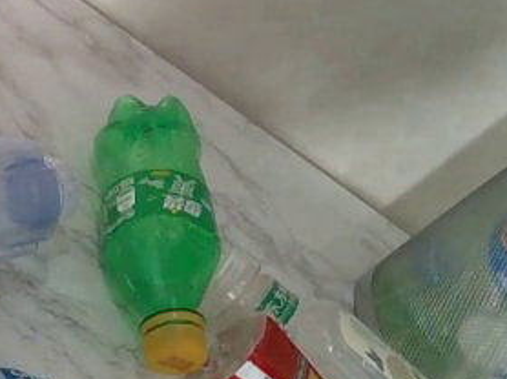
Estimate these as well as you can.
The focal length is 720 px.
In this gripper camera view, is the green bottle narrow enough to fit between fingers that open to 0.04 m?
No
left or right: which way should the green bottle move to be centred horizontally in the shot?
right
